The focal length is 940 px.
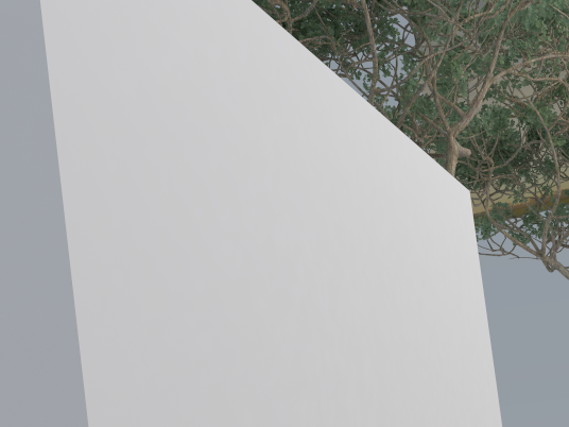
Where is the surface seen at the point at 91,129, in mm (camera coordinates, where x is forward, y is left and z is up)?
(2062, 400, 170)

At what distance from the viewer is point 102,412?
186 cm

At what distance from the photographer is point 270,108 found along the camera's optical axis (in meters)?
3.03

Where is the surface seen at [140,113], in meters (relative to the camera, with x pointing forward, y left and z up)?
(2.27, 0.33, 0.22)

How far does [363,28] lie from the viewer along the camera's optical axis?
909cm

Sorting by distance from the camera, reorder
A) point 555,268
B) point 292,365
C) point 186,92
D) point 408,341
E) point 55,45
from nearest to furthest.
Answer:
point 55,45 → point 186,92 → point 292,365 → point 408,341 → point 555,268

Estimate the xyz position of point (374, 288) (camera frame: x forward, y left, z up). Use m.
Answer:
(3.66, -0.35, -0.29)

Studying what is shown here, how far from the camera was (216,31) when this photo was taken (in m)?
2.76

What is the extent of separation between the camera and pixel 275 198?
292cm

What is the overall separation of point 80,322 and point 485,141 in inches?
506

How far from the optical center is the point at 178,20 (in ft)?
8.39

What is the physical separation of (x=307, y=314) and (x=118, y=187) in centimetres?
103

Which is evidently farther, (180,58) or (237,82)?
(237,82)

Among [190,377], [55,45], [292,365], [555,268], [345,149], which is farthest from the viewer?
[555,268]

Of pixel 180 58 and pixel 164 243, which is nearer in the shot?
pixel 164 243

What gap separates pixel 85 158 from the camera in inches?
79.3

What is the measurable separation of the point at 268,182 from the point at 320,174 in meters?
0.48

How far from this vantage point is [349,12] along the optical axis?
840cm

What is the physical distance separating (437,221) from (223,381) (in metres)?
2.76

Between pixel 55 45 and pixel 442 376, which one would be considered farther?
pixel 442 376

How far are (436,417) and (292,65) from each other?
179cm

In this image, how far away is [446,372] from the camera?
177 inches

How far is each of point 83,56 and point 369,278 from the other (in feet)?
5.93
